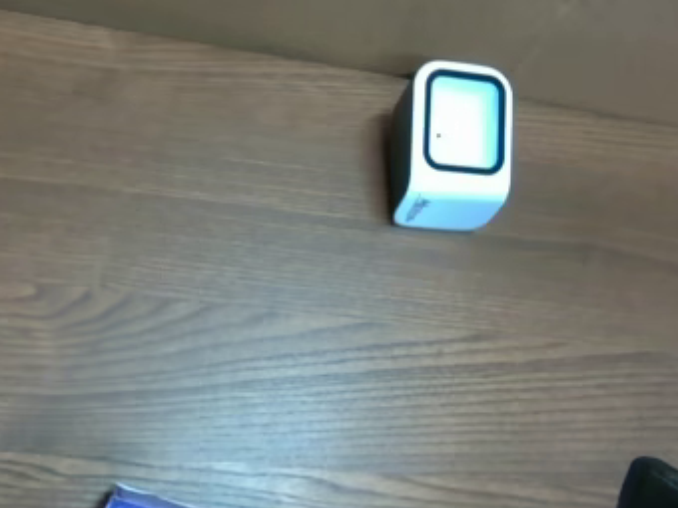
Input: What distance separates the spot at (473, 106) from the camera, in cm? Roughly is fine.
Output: About 55 centimeters
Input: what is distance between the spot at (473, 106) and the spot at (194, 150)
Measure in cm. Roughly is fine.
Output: About 24 centimeters
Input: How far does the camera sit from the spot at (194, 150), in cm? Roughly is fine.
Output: About 55 centimeters
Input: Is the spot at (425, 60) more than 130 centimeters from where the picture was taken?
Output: No
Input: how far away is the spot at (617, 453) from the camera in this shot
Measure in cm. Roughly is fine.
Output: About 56 centimeters
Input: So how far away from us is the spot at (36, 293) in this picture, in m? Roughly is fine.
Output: About 0.46 meters
